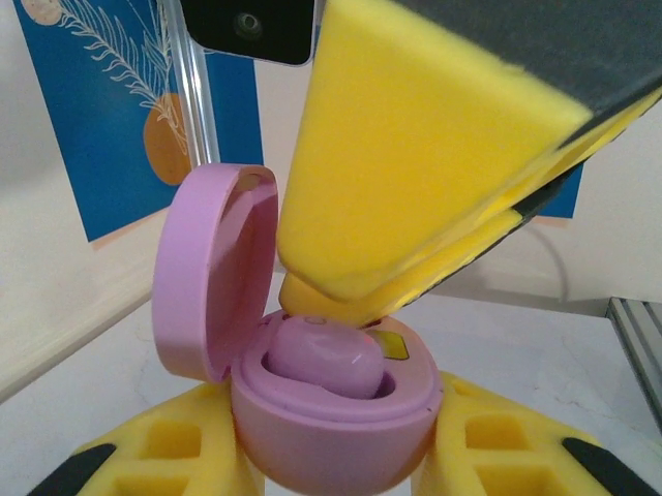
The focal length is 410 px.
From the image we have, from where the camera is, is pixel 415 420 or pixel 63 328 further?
pixel 63 328

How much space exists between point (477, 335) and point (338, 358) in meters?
0.544

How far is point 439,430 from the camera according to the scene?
0.064 meters

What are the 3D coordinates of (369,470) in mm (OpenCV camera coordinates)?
(6, 34, 61)

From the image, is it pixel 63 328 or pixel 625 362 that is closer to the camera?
pixel 625 362

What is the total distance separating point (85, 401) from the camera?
477 millimetres

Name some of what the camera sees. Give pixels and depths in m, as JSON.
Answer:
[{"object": "pink earbud", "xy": [321, 362], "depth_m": 0.067}, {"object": "charging case", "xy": [332, 424], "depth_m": 0.059}]

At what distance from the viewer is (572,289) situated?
0.655 m

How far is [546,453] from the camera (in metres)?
0.058

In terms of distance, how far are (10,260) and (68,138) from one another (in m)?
0.176

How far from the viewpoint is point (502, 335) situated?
56.0cm

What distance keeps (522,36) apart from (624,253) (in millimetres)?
700

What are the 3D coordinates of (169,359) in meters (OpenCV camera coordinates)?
(-0.024, 0.017, 0.060)

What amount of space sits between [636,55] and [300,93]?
695mm

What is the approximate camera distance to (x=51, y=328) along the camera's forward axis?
1.809 ft

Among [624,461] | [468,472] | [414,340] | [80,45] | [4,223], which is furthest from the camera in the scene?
[80,45]

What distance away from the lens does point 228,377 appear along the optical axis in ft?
0.261

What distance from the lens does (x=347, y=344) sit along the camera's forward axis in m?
0.069
